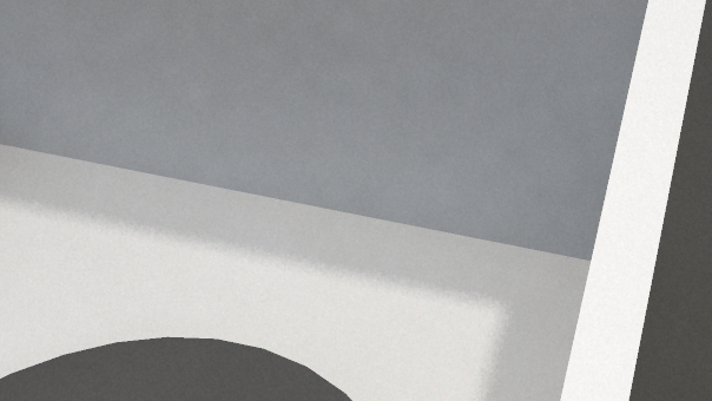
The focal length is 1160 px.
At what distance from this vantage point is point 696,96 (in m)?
0.478

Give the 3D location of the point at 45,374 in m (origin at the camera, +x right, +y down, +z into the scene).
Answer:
(-0.116, 0.065, 0.435)

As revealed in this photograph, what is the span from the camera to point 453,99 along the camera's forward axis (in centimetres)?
37.4

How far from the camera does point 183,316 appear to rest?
0.458m

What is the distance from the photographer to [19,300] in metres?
0.472

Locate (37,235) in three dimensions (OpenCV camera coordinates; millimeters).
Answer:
(-133, 14, 486)

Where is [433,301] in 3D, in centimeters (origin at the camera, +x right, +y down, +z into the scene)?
(3.0, 3.9, 44.7)

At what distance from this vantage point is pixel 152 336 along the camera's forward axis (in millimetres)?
456

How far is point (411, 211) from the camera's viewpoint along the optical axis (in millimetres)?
453

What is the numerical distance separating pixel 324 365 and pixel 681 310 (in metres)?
0.135

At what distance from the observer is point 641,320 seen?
0.255m

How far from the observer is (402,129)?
39.9 centimetres

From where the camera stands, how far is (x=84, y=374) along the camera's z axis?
0.431 meters
